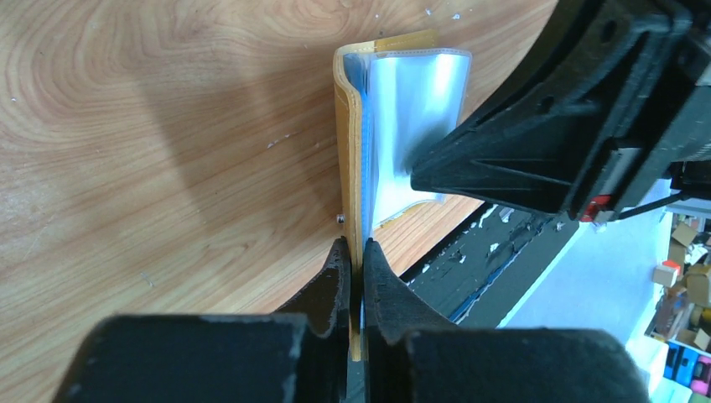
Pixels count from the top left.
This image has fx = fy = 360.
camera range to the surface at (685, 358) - 3.257 m
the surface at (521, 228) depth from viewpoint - 0.336 m
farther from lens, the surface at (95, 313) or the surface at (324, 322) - The surface at (95, 313)
